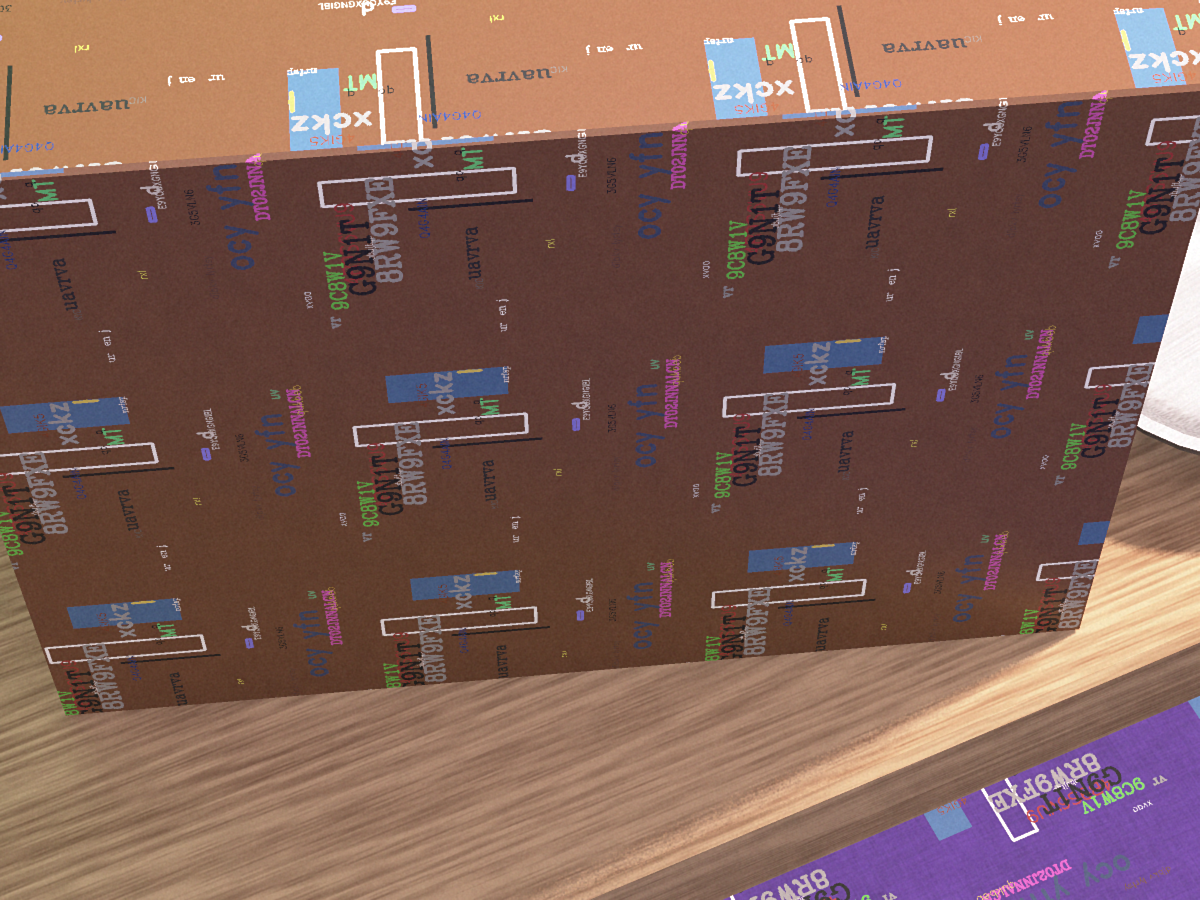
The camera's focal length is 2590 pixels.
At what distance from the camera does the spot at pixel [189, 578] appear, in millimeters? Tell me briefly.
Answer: 473 mm from the camera.
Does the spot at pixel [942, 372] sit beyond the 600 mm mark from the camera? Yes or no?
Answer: No
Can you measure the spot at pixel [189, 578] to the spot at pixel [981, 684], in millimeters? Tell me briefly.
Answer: Around 157 mm, point to point.
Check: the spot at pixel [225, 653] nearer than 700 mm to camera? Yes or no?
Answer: Yes
